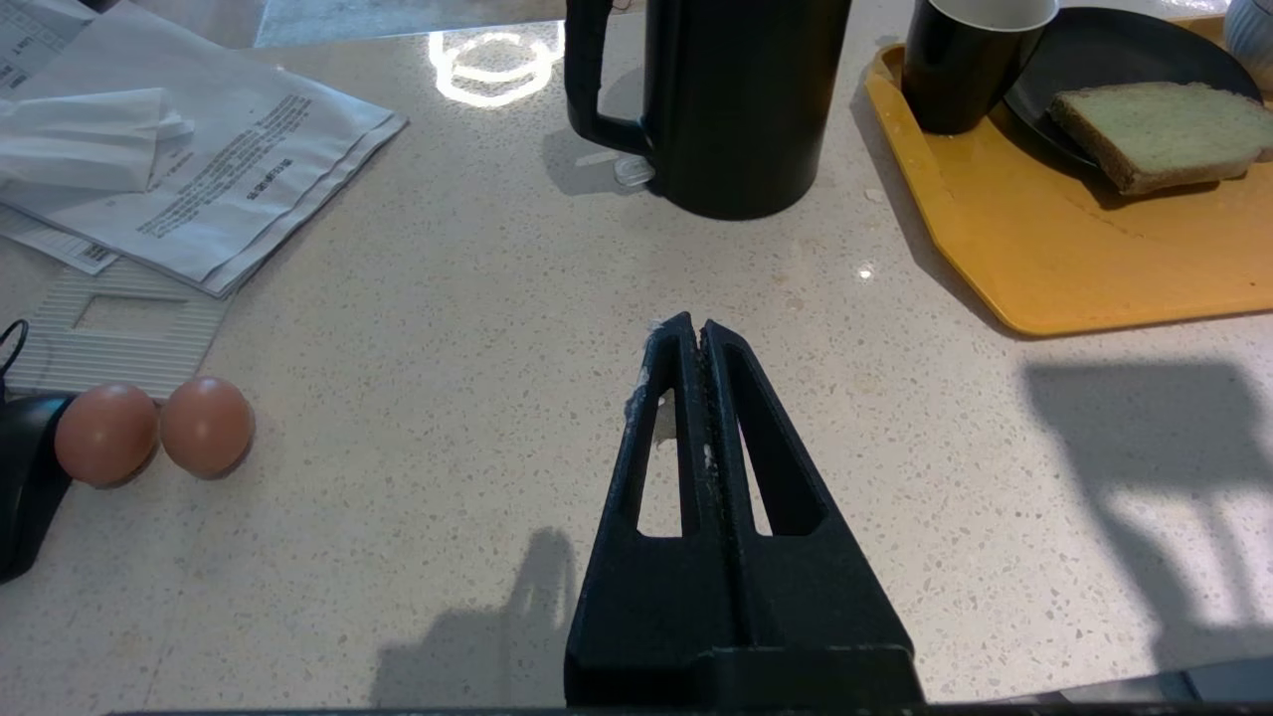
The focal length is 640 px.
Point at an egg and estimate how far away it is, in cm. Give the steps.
Position in the image: (205, 421)
Opposite edges: (183, 468), (230, 384)
Apparent size = √((230 − 183)² + (468 − 384)²) = 96 px
Real size ≈ 5.4 cm
Depth = focal length × real size / apparent size = 640 × 5.4 / 96 = 36.0 cm
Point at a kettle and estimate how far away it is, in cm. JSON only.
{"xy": [740, 53], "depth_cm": 36.4}
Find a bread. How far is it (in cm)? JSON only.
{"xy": [1169, 135], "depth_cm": 46.7}
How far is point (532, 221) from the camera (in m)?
0.48
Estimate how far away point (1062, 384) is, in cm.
40.5
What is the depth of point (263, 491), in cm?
38.0
